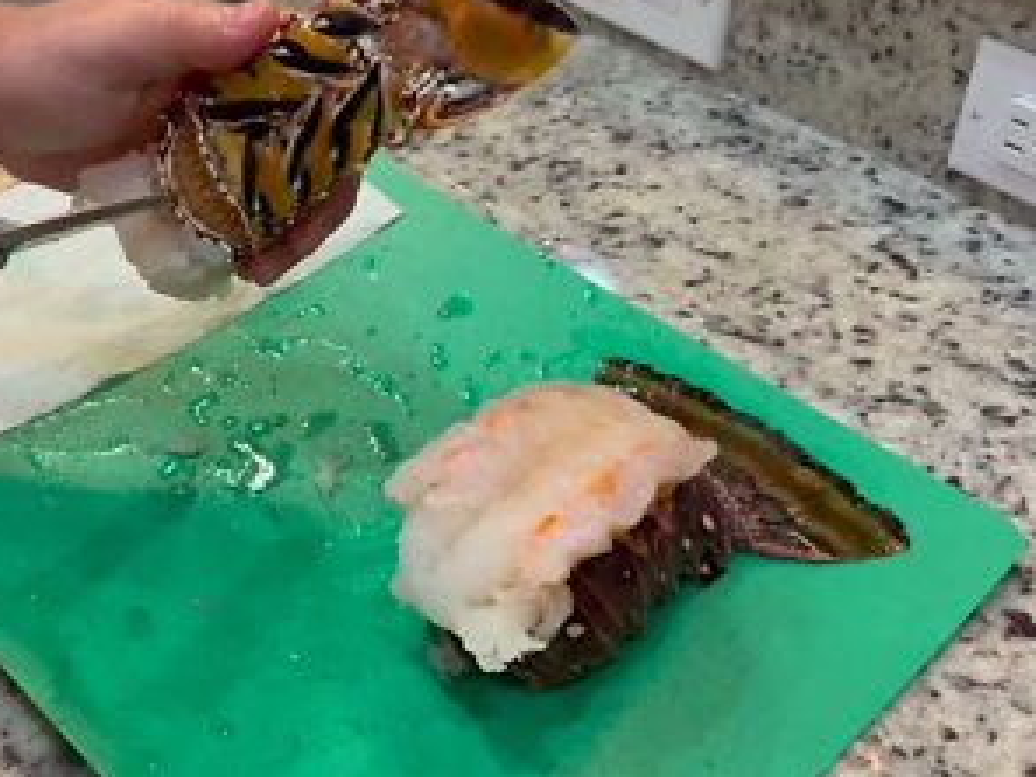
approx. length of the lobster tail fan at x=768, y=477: 13 centimetres
